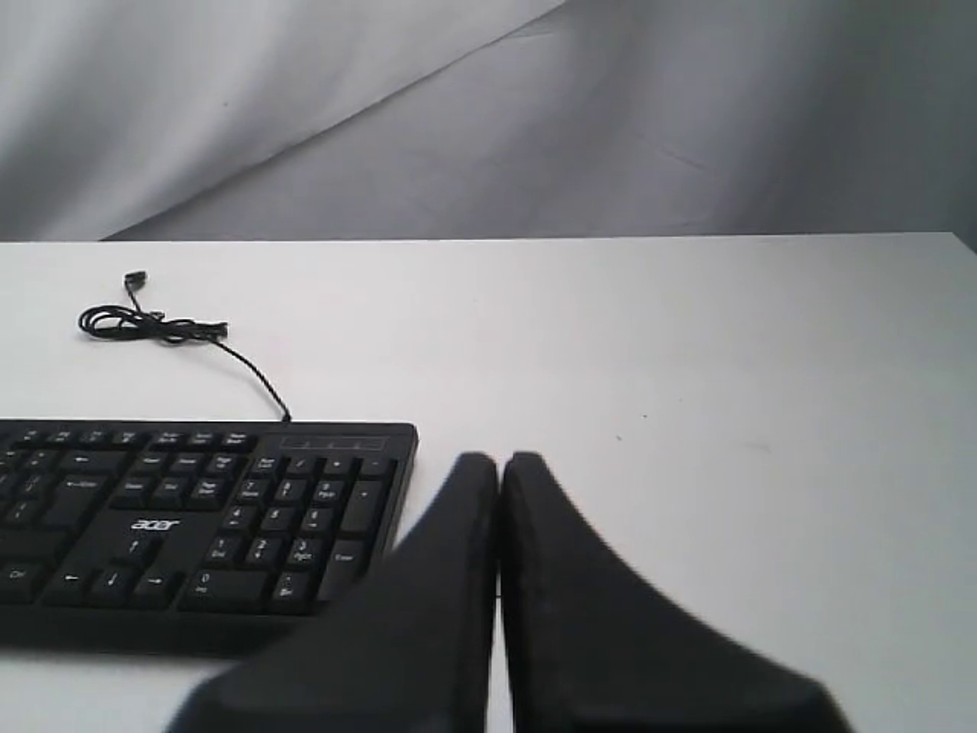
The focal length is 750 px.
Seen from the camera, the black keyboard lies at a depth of 0.35 m.
